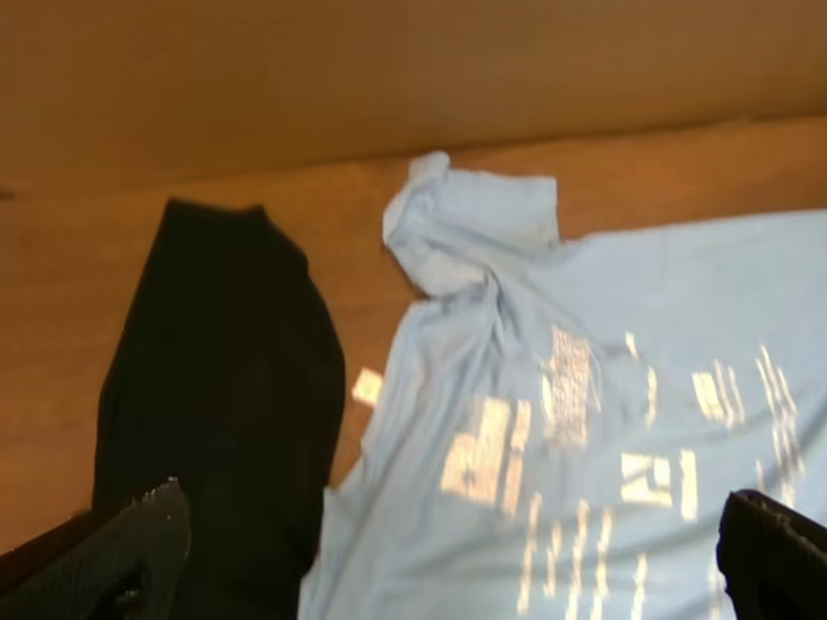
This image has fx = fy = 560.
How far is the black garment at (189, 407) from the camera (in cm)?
53.6
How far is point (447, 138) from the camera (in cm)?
58.7
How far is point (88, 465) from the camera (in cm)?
50.8
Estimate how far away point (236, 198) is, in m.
0.593
